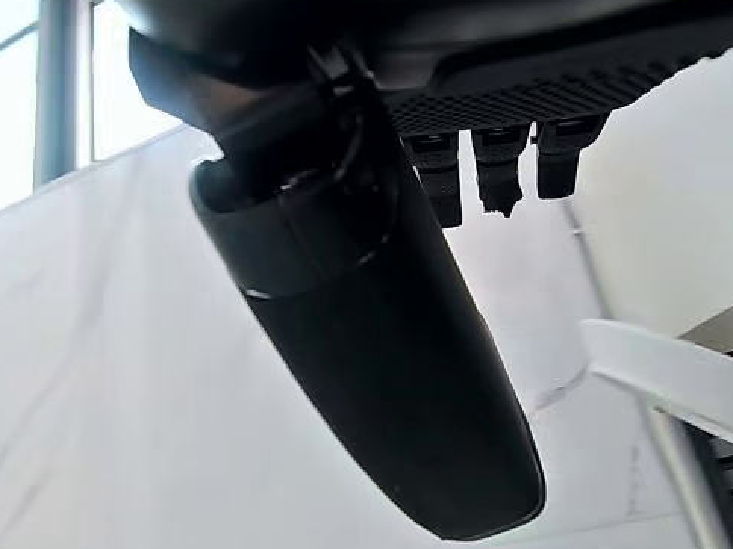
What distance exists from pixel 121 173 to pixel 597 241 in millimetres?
881

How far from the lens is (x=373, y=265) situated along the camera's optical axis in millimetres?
65

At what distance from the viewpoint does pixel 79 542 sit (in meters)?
0.753

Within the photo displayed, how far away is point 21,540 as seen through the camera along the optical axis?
796 millimetres

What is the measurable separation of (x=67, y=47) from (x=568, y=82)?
194.9 cm

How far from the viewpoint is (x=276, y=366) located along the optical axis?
0.714 meters

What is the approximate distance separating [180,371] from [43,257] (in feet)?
1.397

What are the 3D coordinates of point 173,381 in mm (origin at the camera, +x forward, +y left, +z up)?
(776, 314, -178)

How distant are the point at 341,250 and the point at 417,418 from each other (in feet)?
0.105

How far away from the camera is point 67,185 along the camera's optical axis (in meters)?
0.991

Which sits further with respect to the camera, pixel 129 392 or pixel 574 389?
pixel 129 392

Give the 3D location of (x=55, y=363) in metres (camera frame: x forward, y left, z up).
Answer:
(0.879, 0.562, -0.164)

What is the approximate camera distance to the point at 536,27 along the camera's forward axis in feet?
0.184

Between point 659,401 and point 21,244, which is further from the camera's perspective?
point 21,244

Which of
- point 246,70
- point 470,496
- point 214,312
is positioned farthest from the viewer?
point 214,312

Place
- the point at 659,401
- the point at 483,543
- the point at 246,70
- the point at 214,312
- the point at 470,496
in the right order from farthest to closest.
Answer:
the point at 214,312
the point at 483,543
the point at 659,401
the point at 470,496
the point at 246,70

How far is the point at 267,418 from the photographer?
69.2 centimetres

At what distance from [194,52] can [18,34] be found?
221.2 centimetres

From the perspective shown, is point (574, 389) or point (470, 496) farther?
point (574, 389)

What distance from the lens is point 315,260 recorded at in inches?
2.51

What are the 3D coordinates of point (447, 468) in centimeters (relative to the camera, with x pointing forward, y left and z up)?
(8.0, -1.5, -3.5)

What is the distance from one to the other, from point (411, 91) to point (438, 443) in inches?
2.28

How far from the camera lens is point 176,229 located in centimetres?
86.8
